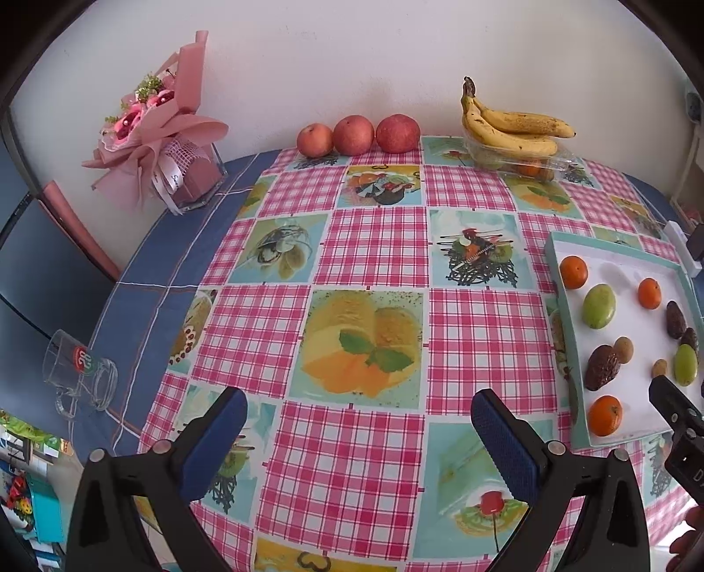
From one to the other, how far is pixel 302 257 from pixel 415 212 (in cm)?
15.1

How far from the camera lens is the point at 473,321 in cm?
23.6

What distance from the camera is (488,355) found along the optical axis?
21.7cm

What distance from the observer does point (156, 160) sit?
305mm

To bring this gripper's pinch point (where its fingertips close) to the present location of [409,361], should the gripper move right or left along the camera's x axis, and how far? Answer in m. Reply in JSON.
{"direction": "right", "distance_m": 0.046}

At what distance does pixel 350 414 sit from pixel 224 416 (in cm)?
14.4

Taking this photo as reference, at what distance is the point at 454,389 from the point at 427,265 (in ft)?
0.44

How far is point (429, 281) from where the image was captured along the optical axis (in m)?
0.27

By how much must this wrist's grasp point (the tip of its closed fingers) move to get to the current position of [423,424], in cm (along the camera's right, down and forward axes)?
(5.3, 5.6, 6.6)

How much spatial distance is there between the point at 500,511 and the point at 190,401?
1.012 feet

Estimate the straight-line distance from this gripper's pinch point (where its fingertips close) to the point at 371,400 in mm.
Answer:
94

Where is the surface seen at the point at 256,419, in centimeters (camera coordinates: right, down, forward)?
(-9.1, 9.9, 21.9)

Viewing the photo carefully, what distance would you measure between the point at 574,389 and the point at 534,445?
169 millimetres

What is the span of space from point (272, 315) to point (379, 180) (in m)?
0.25

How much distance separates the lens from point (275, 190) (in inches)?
15.78

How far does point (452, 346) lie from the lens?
0.747ft

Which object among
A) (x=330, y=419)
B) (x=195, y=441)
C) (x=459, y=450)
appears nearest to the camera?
(x=195, y=441)

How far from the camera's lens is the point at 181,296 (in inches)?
12.64

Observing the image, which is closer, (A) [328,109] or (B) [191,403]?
(B) [191,403]

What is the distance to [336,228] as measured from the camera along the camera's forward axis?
330 mm

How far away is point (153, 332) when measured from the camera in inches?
11.72

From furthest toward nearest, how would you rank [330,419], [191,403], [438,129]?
[438,129] → [191,403] → [330,419]

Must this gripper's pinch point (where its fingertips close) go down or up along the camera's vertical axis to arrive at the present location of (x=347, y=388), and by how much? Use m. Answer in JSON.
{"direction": "down", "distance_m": 0.032}

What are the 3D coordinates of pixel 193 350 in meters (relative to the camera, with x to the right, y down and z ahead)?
(-0.190, 0.047, 0.271)

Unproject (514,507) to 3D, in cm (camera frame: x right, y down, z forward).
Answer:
(12.4, 15.5, 14.2)

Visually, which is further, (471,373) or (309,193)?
(309,193)

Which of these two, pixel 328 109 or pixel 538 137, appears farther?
pixel 328 109
